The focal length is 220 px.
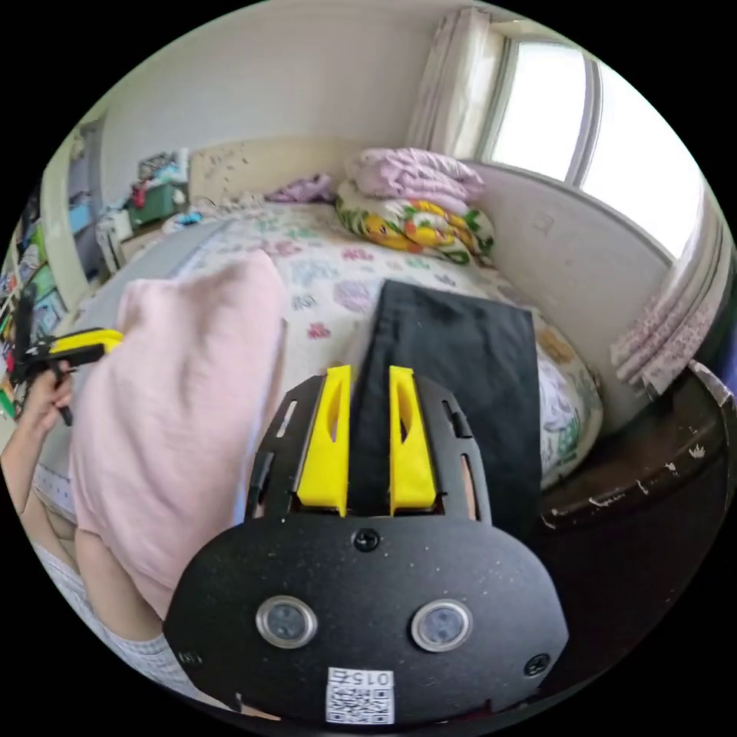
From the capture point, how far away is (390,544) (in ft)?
0.14

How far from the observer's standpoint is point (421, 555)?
4.0 centimetres

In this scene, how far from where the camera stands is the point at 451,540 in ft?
0.14

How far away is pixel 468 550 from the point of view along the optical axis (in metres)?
0.04

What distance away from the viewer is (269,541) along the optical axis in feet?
0.14

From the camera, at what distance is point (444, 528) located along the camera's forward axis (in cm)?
4.5
